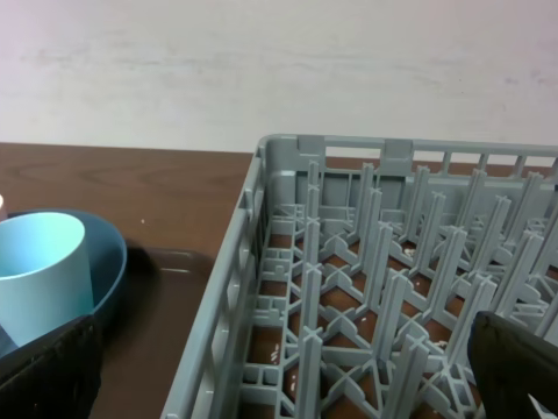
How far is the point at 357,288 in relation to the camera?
0.34 m

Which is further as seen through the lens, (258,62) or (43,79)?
(43,79)

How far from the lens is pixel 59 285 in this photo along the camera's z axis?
0.24m

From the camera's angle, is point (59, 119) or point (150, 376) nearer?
point (150, 376)

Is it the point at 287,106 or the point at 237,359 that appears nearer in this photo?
the point at 237,359

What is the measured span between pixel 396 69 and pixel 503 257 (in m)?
0.30

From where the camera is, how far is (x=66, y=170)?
0.55 meters

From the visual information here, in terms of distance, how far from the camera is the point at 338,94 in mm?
555

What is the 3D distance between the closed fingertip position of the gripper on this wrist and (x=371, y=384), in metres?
0.19

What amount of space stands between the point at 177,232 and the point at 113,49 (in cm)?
31.9

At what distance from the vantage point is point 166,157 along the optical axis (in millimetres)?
600

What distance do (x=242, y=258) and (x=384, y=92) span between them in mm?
390

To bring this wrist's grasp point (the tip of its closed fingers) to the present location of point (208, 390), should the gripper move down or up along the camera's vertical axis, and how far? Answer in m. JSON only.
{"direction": "down", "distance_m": 0.055}

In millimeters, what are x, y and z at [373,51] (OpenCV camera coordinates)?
(132, -219, 521)

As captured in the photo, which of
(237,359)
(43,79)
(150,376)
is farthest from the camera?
(43,79)

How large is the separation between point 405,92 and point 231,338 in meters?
0.45

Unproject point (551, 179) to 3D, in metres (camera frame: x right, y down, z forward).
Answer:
(0.290, -0.032, 0.399)

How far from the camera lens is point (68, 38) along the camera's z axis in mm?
548

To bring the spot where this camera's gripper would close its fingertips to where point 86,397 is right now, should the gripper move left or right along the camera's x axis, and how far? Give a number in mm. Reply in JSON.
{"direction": "left", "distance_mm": 47}

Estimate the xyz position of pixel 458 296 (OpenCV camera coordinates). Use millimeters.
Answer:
(159, 77, 334)

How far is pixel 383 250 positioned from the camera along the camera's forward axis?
0.28 metres

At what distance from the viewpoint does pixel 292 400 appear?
0.25m

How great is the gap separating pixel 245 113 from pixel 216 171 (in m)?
0.10

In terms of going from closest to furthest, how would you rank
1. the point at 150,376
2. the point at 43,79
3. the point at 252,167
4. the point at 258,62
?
the point at 150,376 < the point at 252,167 < the point at 258,62 < the point at 43,79

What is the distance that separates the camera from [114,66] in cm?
56.4

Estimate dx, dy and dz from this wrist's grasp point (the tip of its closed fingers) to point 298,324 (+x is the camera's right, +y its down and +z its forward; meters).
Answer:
(0.016, 0.056, 0.204)

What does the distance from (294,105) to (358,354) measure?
0.40 m
